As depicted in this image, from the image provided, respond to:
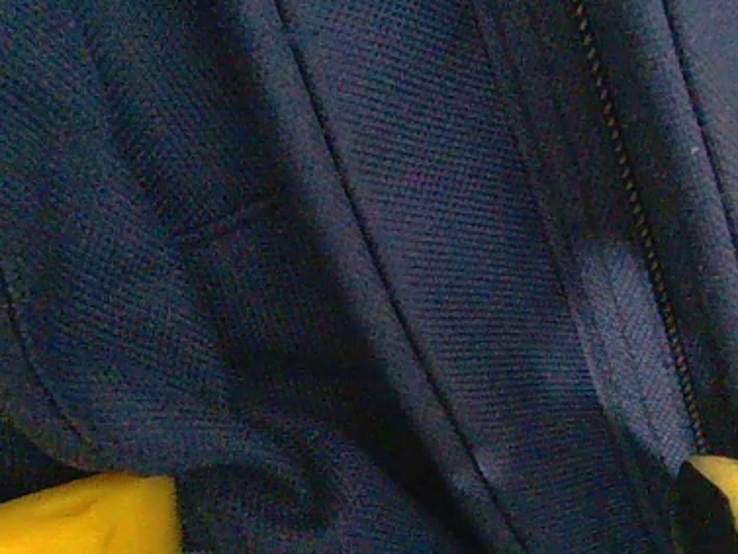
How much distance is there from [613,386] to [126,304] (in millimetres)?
59

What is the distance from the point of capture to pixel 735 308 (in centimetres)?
8.7

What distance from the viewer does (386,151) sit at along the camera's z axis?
80mm

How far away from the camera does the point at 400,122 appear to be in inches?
3.15

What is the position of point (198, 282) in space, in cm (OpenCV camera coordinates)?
(-1.8, 0.0, 8.3)

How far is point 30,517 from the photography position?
8.2 cm

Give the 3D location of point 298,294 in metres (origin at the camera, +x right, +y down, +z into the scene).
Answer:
(-0.008, 0.002, 0.086)

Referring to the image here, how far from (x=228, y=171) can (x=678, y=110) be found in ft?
0.156

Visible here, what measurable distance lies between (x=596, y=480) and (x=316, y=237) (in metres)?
0.051

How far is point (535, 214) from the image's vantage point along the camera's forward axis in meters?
0.088

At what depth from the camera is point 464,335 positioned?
0.291 ft

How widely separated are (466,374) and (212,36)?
0.153ft

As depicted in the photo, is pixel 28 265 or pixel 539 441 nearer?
pixel 28 265

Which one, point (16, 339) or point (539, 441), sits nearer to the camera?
point (16, 339)

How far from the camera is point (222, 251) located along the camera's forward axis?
83 mm

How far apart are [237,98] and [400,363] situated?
3.3 centimetres

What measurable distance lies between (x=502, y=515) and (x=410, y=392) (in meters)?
0.022

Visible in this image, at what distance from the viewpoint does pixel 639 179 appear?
0.085 meters

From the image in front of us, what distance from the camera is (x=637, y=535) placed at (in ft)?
0.347

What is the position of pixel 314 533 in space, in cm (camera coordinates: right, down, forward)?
(-0.6, 2.9, 9.0)
